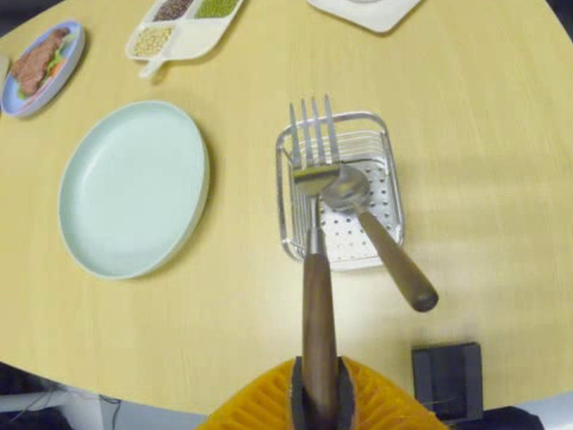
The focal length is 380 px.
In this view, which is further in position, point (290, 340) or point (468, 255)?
point (290, 340)

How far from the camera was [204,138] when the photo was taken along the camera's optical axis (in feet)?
1.29

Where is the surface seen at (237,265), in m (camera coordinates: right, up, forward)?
(-0.045, -0.052, 0.344)

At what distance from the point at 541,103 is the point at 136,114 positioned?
1.432ft

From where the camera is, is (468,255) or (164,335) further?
(164,335)

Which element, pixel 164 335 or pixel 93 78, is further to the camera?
pixel 93 78

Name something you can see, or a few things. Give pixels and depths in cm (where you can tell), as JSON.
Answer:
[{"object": "spoon", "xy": [385, 240]}, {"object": "wooden table", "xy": [515, 150], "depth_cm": 29.5}, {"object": "wire cutlery holder", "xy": [385, 168]}, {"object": "fork", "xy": [317, 234]}]

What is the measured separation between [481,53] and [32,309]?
64.0cm

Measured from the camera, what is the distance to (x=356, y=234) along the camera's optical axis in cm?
31.2

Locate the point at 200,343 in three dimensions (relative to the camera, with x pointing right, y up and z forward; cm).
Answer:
(-8.2, -13.6, 33.2)

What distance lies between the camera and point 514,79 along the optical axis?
12.23 inches

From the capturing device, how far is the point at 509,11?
1.080 feet

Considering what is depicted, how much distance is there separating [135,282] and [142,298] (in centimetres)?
2.0

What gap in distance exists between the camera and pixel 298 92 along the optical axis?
0.38 meters

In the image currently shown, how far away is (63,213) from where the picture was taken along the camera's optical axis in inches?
15.56

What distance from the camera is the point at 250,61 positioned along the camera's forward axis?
1.335 feet

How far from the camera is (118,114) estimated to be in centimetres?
40.9

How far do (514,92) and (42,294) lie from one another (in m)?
0.60
